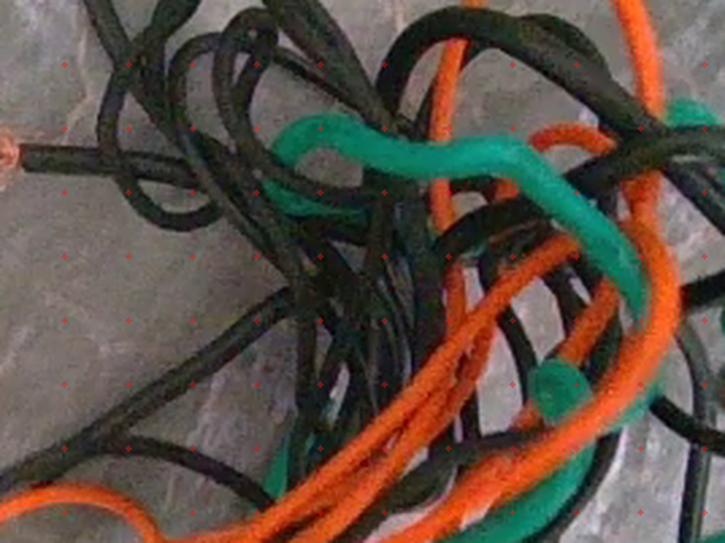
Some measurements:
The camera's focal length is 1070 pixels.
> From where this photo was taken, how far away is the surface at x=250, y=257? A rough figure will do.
12 centimetres
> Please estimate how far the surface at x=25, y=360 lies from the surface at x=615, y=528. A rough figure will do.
8 centimetres
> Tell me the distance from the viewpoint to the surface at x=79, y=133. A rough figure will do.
11 centimetres
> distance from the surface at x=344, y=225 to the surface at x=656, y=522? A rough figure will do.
6 centimetres
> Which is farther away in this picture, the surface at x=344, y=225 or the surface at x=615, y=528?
the surface at x=615, y=528
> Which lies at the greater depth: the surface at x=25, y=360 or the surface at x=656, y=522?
the surface at x=656, y=522
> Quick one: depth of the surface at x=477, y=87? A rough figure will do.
12 centimetres
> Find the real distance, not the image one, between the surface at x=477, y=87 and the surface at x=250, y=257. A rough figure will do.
3 centimetres
